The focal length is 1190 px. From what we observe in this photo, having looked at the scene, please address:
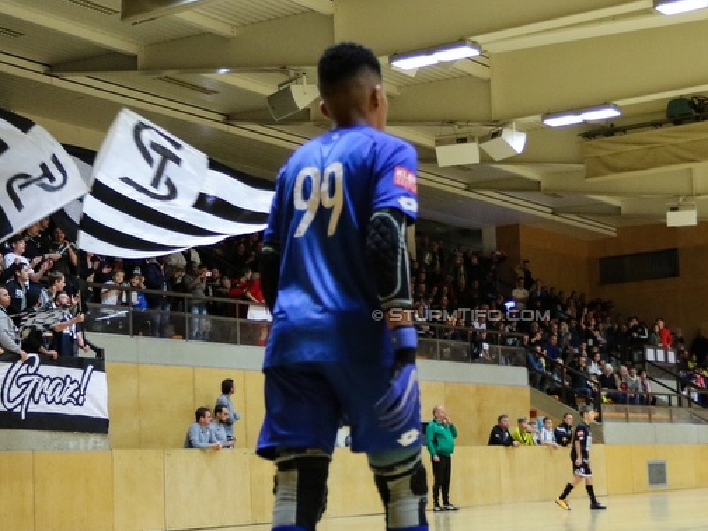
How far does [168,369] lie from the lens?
2103cm

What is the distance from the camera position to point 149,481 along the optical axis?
18584 mm

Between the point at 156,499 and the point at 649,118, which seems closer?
the point at 156,499

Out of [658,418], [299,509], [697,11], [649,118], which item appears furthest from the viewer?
[658,418]

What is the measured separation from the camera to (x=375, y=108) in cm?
412

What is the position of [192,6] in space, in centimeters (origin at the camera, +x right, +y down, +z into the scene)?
(-201, -327, 1542)

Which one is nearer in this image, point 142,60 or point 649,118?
point 142,60

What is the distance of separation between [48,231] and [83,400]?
379 centimetres

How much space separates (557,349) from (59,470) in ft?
58.8

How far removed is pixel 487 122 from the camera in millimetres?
21452

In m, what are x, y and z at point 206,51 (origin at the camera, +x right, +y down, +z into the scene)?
(-2.42, -3.55, 20.21)

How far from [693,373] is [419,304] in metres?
13.2

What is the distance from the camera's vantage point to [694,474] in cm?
3285

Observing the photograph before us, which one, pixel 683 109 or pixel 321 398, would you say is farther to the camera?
pixel 683 109

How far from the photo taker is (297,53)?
19051 millimetres

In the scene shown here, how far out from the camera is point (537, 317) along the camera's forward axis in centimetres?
3428

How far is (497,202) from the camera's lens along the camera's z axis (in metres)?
34.5

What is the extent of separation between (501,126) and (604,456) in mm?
11126

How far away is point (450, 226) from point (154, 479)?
68.7 ft

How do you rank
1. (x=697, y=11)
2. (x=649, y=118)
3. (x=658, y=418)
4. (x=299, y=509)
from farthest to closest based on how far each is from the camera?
1. (x=658, y=418)
2. (x=649, y=118)
3. (x=697, y=11)
4. (x=299, y=509)

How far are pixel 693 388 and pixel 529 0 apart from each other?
22.1 m

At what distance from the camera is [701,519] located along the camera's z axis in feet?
45.0

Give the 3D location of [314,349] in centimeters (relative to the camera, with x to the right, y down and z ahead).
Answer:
(-12, 26, 371)
